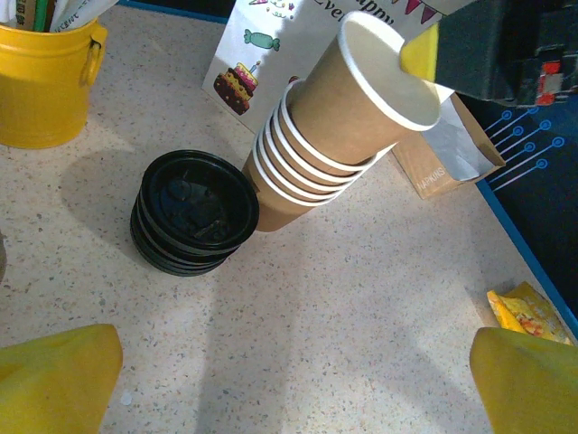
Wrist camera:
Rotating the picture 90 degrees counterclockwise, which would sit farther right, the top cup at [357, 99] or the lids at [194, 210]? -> The lids
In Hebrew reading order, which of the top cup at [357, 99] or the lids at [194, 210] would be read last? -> The lids
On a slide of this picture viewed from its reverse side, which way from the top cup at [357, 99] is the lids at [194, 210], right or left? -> Right
